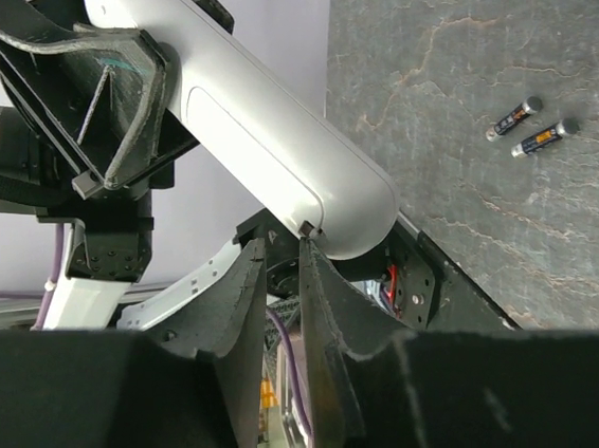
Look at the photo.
Question: Test item: indicate whether the battery seen at (530, 107) is located left or right of the gripper.
Answer: Right.

Question: Along the direction of approach, how far does the battery seen at (530, 107) lie ahead of the tips?
Answer: 12.6 cm.

